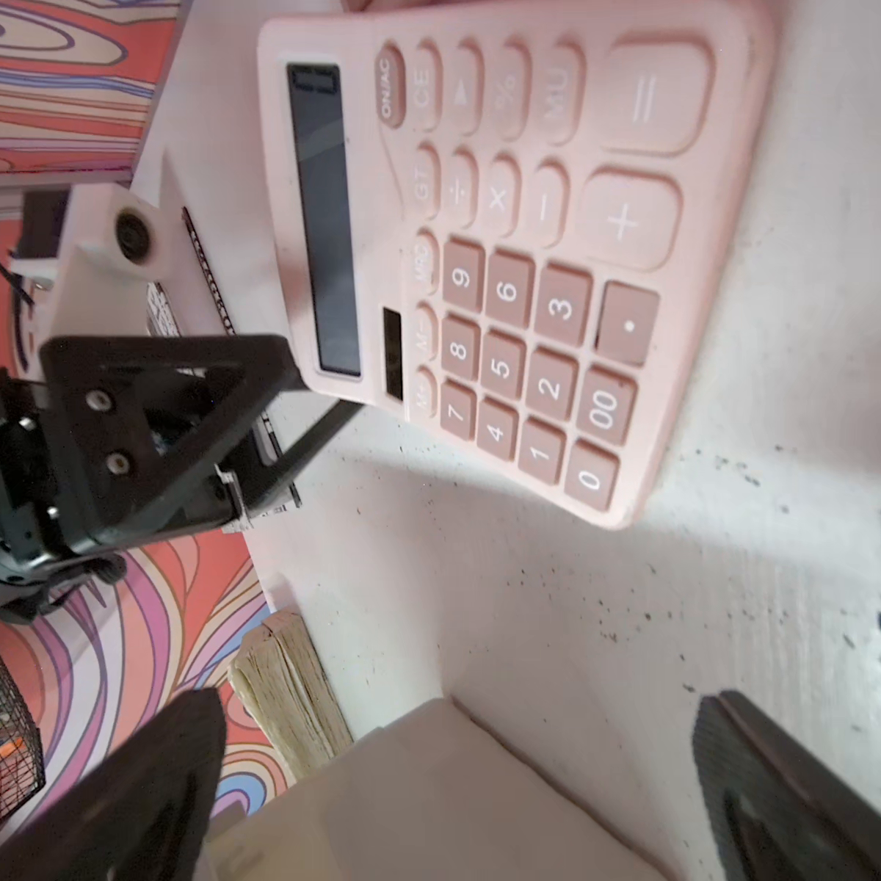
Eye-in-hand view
hand move to the calculator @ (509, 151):
Right by 1 centimetre; up by 9 centimetres; forward by 8 centimetres.
